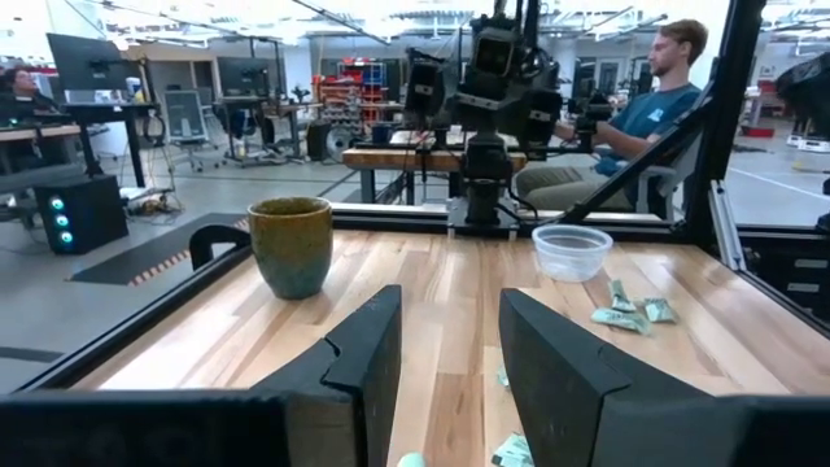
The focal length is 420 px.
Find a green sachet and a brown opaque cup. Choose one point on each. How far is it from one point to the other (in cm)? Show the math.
Green sachet: pixel (610, 317), depth ≈ 48.4 cm
Brown opaque cup: pixel (289, 221), depth ≈ 48.5 cm
Gap in the image plane ≈ 38.7 cm
Depth gap = 48.5 - 48.4 = 0.1 cm
Distance = √(gap in the image plane² + depth gap²) = √(38.7² + 0.1²) = 38.7 cm
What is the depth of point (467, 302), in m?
0.53
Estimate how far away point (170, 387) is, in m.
0.38
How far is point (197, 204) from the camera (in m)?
3.87
